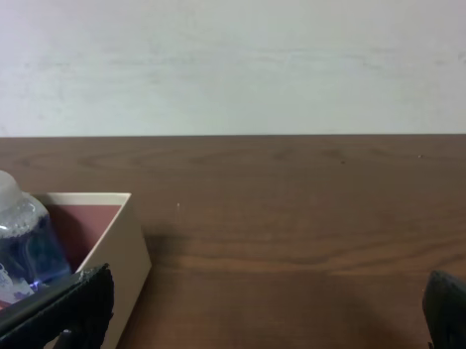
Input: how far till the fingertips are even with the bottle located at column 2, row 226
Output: 12.4cm more.
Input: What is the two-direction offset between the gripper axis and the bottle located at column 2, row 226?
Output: You'd move 19.3cm left and 5.9cm down.
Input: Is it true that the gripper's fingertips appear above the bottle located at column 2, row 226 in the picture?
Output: No.
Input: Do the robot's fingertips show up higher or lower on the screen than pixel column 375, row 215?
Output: In the image, the robot's fingertips appear lower than pixel column 375, row 215.
